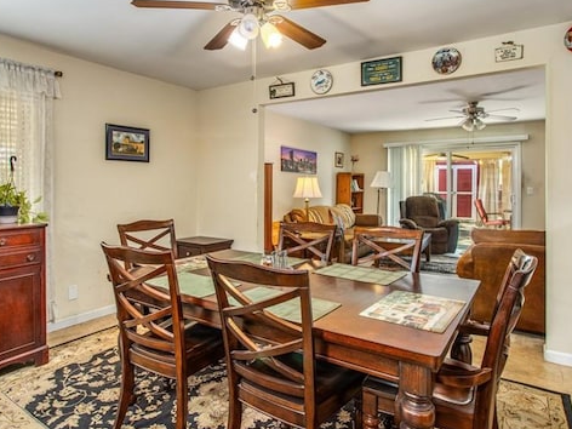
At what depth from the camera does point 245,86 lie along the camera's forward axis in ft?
13.6

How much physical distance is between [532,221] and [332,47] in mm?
5960

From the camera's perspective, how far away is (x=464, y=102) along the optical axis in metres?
5.50

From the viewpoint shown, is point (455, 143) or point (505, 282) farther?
point (455, 143)

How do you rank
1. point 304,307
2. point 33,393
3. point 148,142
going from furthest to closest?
point 148,142
point 33,393
point 304,307

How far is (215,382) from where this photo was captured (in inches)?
98.3

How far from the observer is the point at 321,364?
170cm

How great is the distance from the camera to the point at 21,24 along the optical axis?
2.65m

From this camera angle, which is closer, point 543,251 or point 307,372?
point 307,372

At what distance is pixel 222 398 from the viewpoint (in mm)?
2311

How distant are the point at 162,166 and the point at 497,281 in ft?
11.2

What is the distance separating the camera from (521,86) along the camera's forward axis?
183 inches

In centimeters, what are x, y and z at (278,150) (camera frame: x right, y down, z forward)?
(-13, -102, 615)

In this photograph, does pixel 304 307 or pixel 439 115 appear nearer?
pixel 304 307

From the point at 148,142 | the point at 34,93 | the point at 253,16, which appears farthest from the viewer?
the point at 148,142

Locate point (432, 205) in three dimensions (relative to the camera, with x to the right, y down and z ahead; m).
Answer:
(2.79, -0.18, 7.50)

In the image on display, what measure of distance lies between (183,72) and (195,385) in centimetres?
287

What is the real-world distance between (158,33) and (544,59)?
2819 millimetres

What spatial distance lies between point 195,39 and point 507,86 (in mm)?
3747

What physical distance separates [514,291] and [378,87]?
254 cm

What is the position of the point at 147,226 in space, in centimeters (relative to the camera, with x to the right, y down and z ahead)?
(-105, 9, 287)

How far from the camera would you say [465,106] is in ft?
18.6

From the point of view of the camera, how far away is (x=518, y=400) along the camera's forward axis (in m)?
2.36
